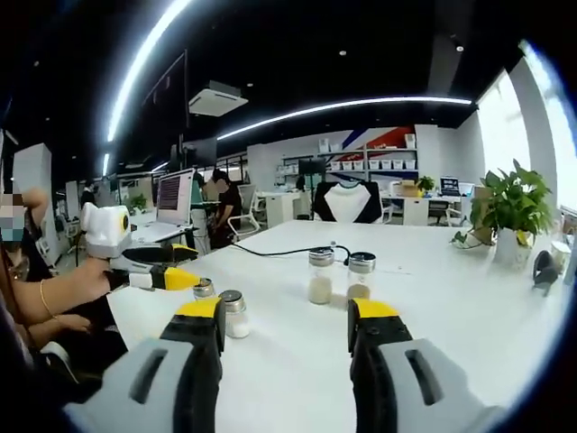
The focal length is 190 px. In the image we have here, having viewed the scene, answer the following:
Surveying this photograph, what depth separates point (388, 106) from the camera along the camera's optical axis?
377.8 centimetres

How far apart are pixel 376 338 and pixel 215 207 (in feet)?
7.500

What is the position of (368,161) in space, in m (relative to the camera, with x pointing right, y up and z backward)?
(2.193, 1.454, -4.581)

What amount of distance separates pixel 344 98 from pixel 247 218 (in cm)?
338.9

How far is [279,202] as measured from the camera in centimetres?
363.3

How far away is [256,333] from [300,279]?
0.758ft

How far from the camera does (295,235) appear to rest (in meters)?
0.941

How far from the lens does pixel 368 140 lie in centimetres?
470.8

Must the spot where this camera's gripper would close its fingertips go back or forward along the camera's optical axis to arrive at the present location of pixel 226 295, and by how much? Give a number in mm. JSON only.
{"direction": "forward", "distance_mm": 166}

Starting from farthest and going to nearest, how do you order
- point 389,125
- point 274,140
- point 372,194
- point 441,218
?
point 274,140 > point 389,125 > point 441,218 > point 372,194

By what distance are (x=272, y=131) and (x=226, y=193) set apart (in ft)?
14.537

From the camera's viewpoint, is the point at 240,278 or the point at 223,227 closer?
the point at 240,278

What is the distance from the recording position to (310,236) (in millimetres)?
913

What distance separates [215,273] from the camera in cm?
56.2

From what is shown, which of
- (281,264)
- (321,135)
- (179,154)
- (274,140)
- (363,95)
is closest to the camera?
(281,264)

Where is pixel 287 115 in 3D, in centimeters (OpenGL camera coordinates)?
(2.6, 226.1, -389.1)

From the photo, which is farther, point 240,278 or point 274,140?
point 274,140

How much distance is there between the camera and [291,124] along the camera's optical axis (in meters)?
5.465

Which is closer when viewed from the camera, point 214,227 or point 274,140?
point 214,227

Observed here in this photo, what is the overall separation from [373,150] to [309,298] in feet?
16.584

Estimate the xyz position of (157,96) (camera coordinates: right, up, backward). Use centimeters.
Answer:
(-60.6, 56.3, -60.5)

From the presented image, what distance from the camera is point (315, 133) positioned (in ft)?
17.913

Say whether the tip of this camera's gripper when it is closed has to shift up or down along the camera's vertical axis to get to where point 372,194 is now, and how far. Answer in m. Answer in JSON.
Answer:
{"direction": "up", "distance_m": 0.195}

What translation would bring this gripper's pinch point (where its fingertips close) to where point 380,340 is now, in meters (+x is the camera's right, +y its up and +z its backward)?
(0.029, 0.002, 0.067)

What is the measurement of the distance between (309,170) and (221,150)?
3.377 m

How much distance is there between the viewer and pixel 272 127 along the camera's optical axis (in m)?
5.665

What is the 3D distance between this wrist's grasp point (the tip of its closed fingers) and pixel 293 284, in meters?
0.383
